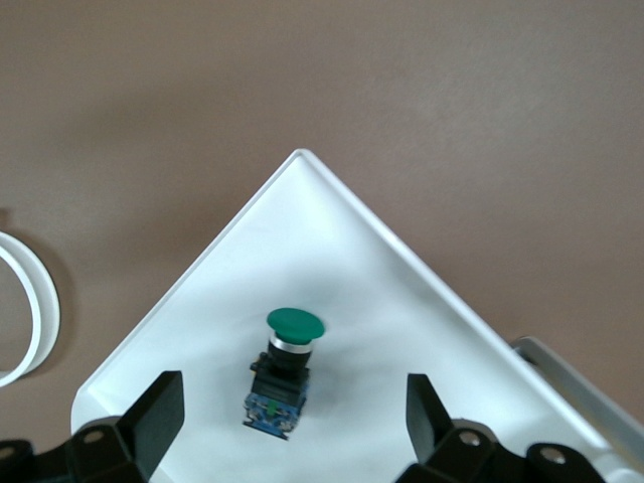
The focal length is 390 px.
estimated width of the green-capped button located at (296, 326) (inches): 1.5
